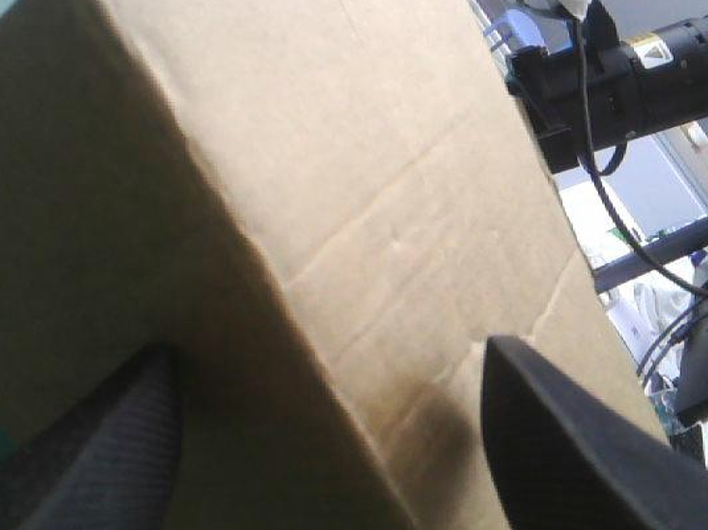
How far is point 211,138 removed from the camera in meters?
0.098

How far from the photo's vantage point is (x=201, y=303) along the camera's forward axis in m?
0.108

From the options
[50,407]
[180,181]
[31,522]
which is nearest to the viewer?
[31,522]

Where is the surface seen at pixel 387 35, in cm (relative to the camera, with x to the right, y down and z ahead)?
(0.8, -5.5, 15.3)

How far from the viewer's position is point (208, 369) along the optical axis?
11.4cm

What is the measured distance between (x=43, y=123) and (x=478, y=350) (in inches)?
3.86

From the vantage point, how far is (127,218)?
4.14 inches

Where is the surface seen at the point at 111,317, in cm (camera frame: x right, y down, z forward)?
(-4.3, 0.9, 11.7)

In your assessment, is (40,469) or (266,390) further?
(266,390)

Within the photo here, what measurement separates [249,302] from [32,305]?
0.158 ft

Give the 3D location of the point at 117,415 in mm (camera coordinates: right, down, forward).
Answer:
(-33, 21, 91)

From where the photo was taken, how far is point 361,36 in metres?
0.143

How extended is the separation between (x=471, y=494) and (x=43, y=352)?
0.285 feet

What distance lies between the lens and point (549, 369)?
10.4cm

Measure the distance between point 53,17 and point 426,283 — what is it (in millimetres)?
85

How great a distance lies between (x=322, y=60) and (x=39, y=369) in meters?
0.084

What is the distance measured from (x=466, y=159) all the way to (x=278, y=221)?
79mm

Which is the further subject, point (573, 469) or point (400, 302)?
point (400, 302)

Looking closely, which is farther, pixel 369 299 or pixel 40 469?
pixel 369 299

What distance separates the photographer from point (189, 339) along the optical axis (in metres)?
0.112

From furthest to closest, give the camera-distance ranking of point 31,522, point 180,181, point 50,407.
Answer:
point 50,407 > point 180,181 > point 31,522

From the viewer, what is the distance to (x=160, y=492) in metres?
0.108

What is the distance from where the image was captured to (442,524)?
12.0 centimetres
